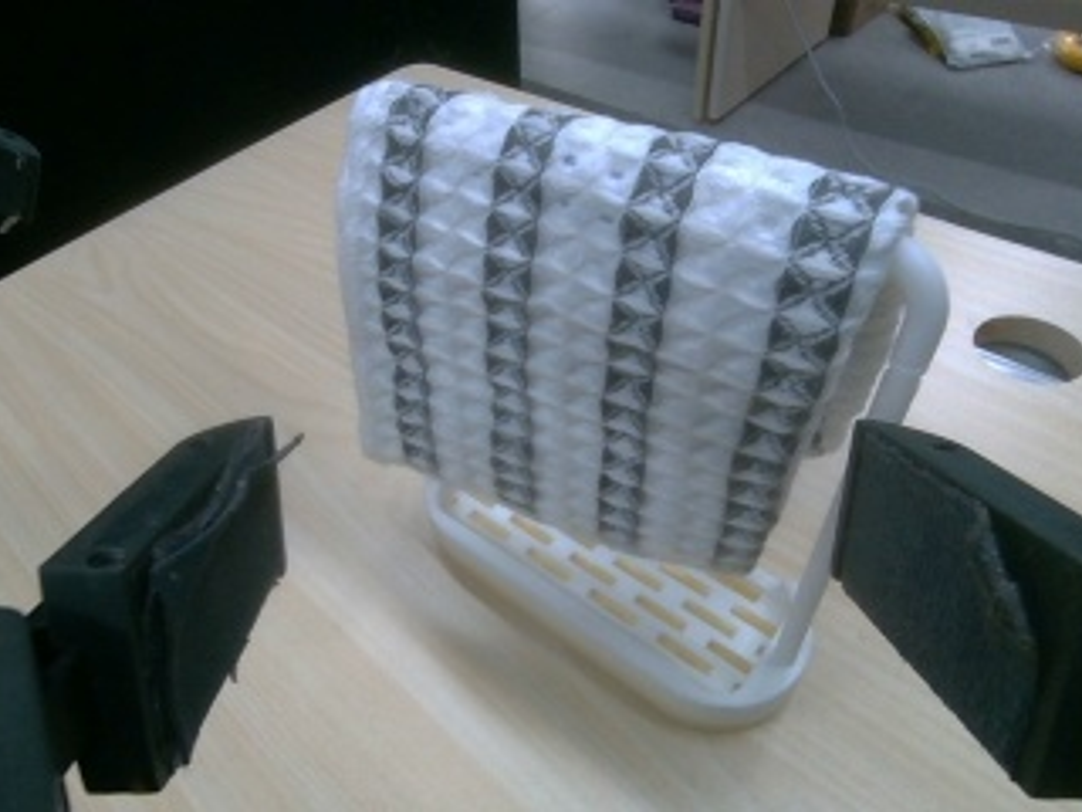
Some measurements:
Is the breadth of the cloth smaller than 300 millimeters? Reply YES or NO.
YES
